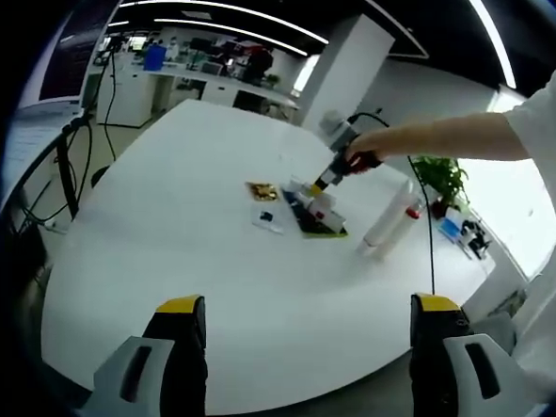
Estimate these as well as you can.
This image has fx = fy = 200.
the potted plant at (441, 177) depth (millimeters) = 773
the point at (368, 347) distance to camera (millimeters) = 207
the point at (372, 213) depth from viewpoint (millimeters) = 551
